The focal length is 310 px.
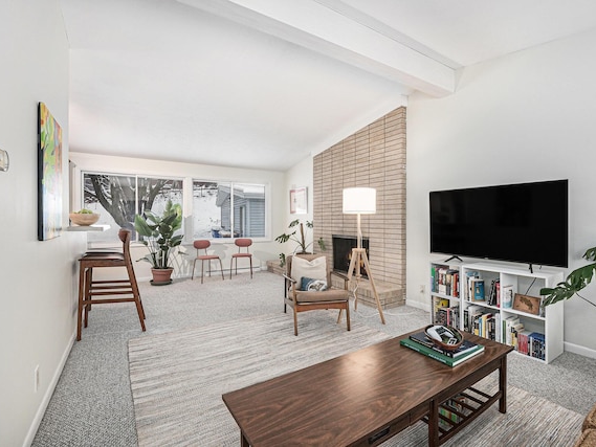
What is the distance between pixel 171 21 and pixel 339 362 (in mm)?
2970

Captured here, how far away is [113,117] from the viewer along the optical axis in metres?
4.29

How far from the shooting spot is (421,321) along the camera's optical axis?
356cm

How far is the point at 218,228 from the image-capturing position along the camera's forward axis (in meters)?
6.84

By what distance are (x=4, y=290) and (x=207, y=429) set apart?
48.7 inches

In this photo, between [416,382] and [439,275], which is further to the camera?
[439,275]

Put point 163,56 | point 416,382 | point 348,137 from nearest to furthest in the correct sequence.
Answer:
point 416,382 → point 163,56 → point 348,137

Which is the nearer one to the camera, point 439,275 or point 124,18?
point 124,18

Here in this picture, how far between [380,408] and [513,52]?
11.4 feet

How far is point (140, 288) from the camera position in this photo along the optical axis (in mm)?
5433

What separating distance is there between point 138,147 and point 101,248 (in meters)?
1.88

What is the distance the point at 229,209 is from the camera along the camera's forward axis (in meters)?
6.97

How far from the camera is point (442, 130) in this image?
374 cm

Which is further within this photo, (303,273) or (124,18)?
(303,273)

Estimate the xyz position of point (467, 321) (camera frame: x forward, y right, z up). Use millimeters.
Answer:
(3101, 1704, -987)

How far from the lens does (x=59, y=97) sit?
2.59m

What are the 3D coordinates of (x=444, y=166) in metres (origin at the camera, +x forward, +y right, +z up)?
(3.71, 1.76, 0.68)

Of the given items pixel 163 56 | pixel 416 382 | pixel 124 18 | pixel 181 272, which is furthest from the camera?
pixel 181 272

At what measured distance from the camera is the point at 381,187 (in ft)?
14.8

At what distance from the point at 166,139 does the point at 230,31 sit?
2.76 meters

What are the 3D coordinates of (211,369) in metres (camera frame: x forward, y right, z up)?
(2.52, -0.69, -1.16)

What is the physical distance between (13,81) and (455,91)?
3869mm

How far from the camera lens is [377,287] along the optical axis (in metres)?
4.27
